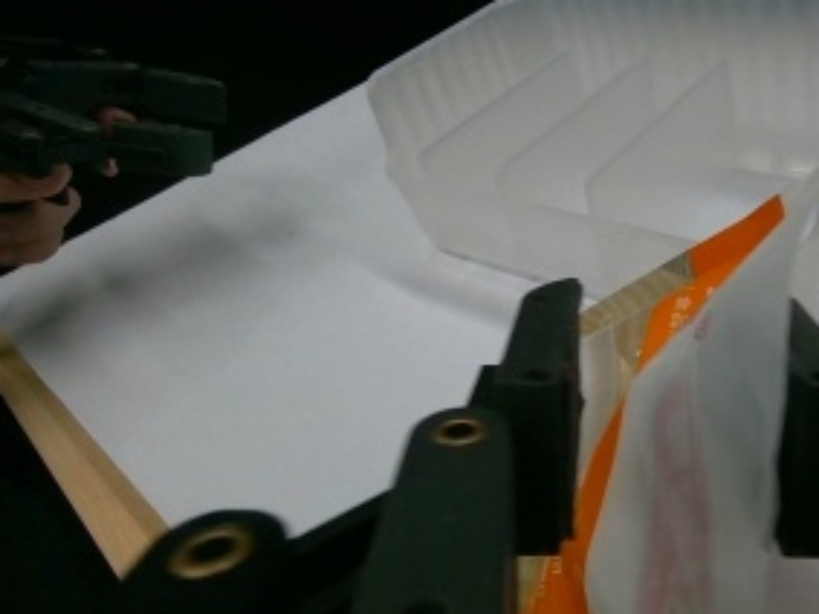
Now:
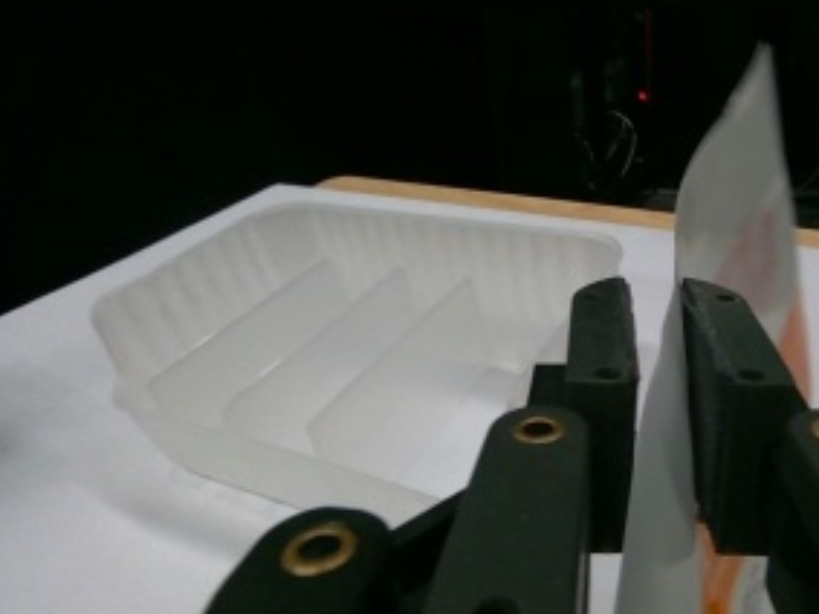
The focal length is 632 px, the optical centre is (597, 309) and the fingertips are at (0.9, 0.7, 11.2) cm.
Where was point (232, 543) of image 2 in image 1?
[496, 313]
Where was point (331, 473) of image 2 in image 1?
[605, 232]
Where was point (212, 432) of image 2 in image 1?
[482, 199]
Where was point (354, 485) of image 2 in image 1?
[628, 244]
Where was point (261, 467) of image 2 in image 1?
[528, 236]
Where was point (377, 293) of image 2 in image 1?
[615, 86]
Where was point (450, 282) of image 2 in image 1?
[700, 67]
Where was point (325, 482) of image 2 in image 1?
[595, 246]
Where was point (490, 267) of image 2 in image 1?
[750, 44]
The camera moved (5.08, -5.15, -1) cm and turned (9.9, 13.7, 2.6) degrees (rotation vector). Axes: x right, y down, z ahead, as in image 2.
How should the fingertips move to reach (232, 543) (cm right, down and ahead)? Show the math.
In image 1: (496, 313)
Lens distortion: small
Corrected for the turn = (496, 313) rotated by (-9.9, -13.7, -2.6) degrees = (331, 437)
Disparity in y = 437 - 543 = -106 px
Pixels from centre = 437 - 309 = 128 px
Depth = (focal length × move down - pixels from centre × move ahead) / disparity = (632 × (-5.15) - 128 × (-1)) / (-106) = (-3254.8 - (-128)) / (-106) = -3126.8 / (-106) = 29.5 cm
Right of the camera ≈ -17.3 cm
Down from the camera ≈ 11.0 cm
From the fingertips = (right, down, depth) - fingertips = (-17.3, 11.0, 29.5) - (0.9, 0.7, 11.2) = (-18.2, 10.3, 18.3) cm
If I closed now, would that point be between the fingertips? no
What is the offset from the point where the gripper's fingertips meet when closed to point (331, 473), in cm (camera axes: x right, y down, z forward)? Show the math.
In image 1: (605, 232)
Lens distortion: small
Corrected for the turn = (605, 232) rotated by (-9.9, -13.7, -2.6) degrees = (450, 345)
Disparity in y = 345 - 473 = -128 px
Pixels from centre = 345 - 309 = 36 px
Depth = (focal length × move down - pixels from centre × move ahead) / disparity = (632 × (-5.15) - 36 × (-1)) / (-128) = (-3254.8 - (-36)) / (-128) = -3218.8 / (-128) = 25.1 cm
Right of the camera ≈ -10.7 cm
Down from the camera ≈ 6.6 cm
From the fingertips = (right, down, depth) - fingertips = (-10.7, 6.6, 25.1) - (0.9, 0.7, 11.2) = (-11.6, 5.9, 13.9) cm
If I closed now, would that point be between the fingertips? no
